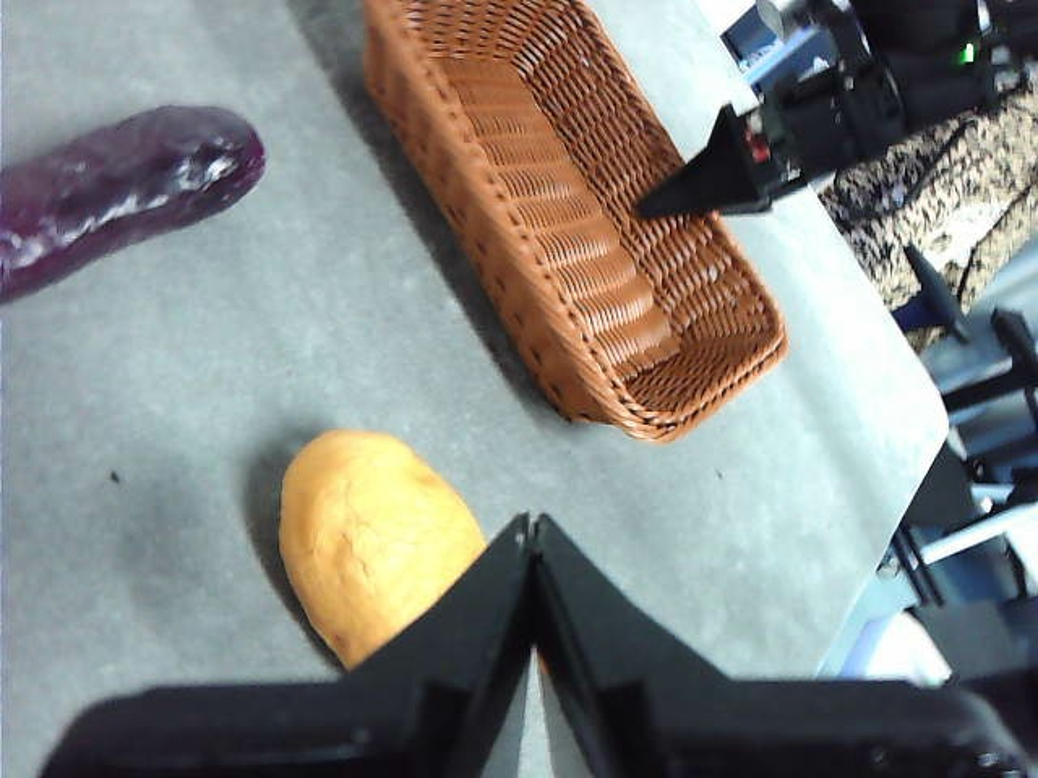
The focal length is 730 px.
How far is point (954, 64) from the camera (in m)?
0.352
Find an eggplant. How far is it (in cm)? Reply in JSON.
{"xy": [122, 195], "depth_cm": 24.9}
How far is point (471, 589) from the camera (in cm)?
10.0
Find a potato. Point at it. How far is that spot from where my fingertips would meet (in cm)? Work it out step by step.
Where the fingertips would meet: pixel (530, 538), depth ~ 13.3 cm
Potato: pixel (375, 537), depth ~ 22.8 cm
Forward = object depth - fingertip depth = 22.8 - 13.3 = 9.5 cm
Right of the fingertips ~ -4.8 cm
Down from the fingertips ~ 1.9 cm
Total distance = sqrt(forward**2 + right**2 + down**2) = sqrt(9.5**2 + (-4.8)**2 + 1.9**2) = 10.8 cm
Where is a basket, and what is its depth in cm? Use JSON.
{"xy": [568, 213], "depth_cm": 46.6}
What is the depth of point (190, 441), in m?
0.260
